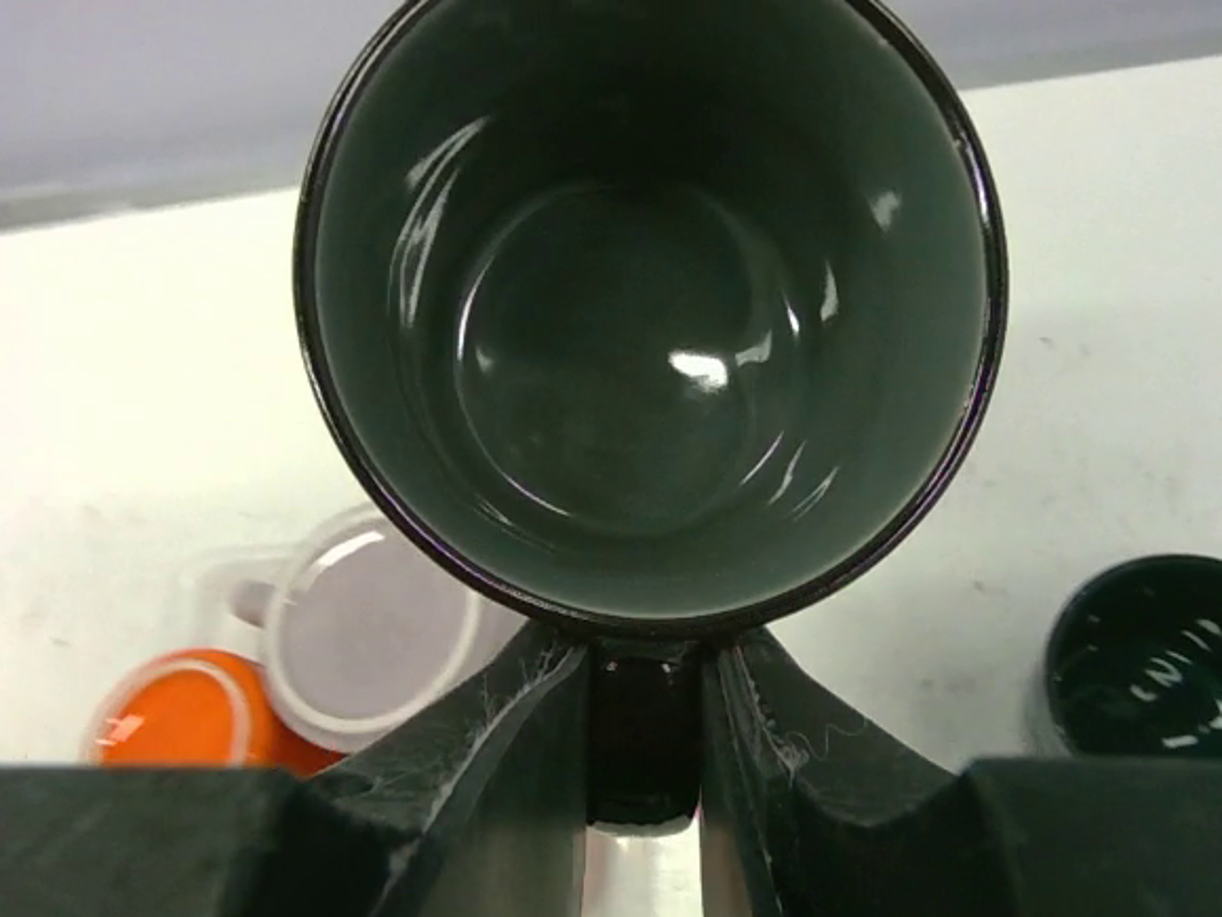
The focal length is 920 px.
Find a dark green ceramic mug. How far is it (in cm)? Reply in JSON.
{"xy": [652, 294], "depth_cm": 14.6}
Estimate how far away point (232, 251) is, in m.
0.582
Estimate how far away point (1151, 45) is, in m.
0.501
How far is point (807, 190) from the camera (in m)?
0.134
